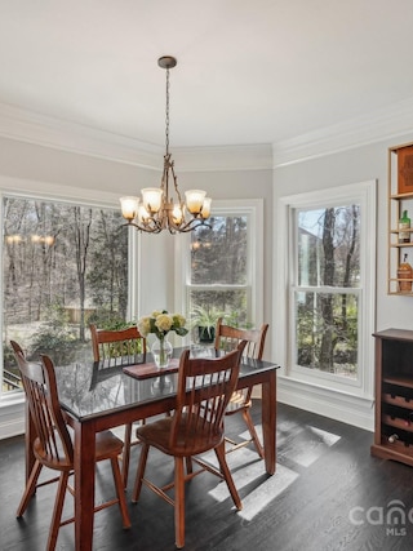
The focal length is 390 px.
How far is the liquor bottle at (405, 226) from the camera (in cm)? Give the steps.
Endpoints: (405, 210), (403, 242)
Physical size ≈ 25.6 cm
Apparent size = √((405 - 403)² + (242 - 210)²) = 32 px
Depth = focal length × physical size / apparent size = 390 × 25.6 / 32 = 312.0 cm
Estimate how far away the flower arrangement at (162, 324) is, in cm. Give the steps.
Endpoints: (137, 327), (186, 321)
Physical size ≈ 30.9 cm
Apparent size = √((186 - 137)² + (327 - 321)²) = 49 px
Depth = focal length × physical size / apparent size = 390 × 30.9 / 49 = 245.9 cm
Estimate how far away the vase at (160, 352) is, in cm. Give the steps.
Endpoints: (152, 334), (159, 367)
Physical size ≈ 22.3 cm
Apparent size = √((159 - 152)² + (367 - 334)²) = 34 px
Depth = focal length × physical size / apparent size = 390 × 22.3 / 34 = 255.8 cm
